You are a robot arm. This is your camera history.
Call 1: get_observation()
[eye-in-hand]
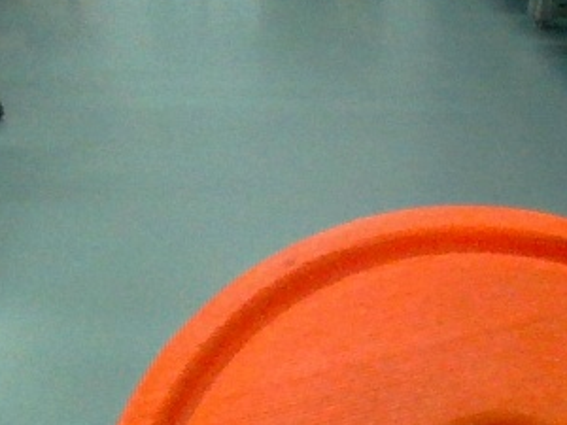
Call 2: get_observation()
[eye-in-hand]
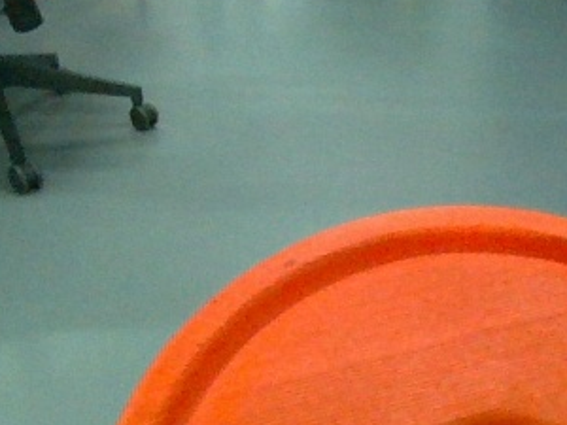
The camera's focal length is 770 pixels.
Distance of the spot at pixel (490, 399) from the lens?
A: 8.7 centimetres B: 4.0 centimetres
A
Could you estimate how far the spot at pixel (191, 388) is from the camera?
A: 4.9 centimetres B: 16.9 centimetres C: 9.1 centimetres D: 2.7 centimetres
C
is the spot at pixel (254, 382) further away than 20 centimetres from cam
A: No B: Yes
A
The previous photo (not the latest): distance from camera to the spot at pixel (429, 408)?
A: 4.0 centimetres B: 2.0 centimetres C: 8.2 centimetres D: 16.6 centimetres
C
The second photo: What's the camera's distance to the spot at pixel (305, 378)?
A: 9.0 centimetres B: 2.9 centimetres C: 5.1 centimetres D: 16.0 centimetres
A
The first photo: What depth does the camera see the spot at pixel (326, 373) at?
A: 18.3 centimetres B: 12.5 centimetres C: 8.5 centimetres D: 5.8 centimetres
C
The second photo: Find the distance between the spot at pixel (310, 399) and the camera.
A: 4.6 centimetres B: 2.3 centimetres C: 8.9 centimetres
C
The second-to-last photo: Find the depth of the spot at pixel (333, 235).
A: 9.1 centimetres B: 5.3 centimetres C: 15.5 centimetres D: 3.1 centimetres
A
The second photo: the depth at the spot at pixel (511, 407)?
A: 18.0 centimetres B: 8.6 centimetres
B
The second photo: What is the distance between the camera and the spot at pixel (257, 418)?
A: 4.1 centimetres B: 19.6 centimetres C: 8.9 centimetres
C
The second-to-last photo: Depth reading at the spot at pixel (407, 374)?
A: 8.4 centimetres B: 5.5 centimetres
A
